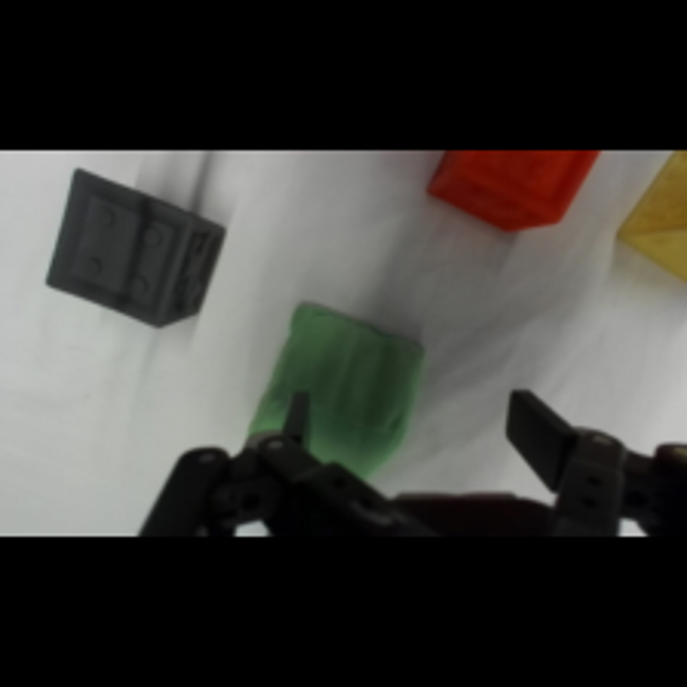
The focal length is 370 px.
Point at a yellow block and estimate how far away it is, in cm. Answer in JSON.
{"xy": [663, 231], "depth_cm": 19.0}
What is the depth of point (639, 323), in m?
0.232
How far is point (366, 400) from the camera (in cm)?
19.6
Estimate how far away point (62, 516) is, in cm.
25.2
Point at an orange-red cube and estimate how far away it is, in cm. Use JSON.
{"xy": [507, 182], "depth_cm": 16.6}
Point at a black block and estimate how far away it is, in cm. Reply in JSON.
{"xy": [130, 249], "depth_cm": 17.2}
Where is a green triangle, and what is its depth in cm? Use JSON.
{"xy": [345, 384], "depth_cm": 19.7}
